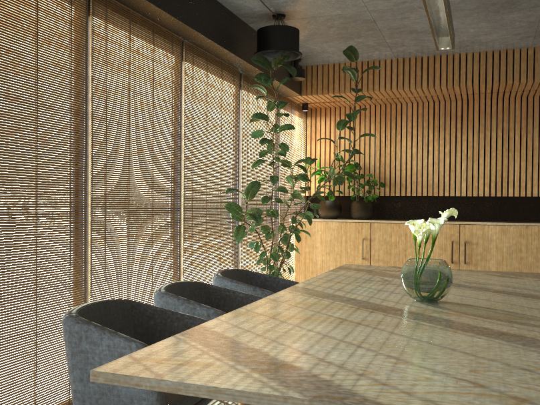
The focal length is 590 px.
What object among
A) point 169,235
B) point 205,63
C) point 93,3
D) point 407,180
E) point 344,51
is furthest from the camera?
point 407,180

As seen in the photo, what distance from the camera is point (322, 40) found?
7.28m

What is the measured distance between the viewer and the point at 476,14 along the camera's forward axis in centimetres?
631

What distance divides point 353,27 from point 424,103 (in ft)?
9.20

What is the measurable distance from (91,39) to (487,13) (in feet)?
13.6

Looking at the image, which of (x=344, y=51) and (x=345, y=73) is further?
(x=345, y=73)

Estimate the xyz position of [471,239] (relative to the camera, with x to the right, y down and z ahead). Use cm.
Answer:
(280, 51, 832)

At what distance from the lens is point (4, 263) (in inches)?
139

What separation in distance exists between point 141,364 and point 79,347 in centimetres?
99

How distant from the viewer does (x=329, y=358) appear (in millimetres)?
2134

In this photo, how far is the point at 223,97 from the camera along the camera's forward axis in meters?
6.61

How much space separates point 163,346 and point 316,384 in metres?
0.71

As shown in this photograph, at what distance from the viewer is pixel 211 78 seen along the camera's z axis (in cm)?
633

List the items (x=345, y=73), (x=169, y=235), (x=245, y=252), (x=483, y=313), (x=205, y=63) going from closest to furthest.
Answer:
(x=483, y=313), (x=169, y=235), (x=205, y=63), (x=245, y=252), (x=345, y=73)

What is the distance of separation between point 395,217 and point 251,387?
796 cm

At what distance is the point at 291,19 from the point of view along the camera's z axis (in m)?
6.47

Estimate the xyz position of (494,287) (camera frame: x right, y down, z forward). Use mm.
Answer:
(1546, 585, 4135)

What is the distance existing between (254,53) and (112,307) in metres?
3.76

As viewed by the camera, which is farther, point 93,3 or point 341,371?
point 93,3

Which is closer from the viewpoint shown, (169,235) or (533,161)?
(169,235)

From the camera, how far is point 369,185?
9044 mm

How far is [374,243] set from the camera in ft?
28.8

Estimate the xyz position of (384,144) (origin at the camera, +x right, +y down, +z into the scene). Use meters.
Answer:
(1.78, -0.91, 9.34)
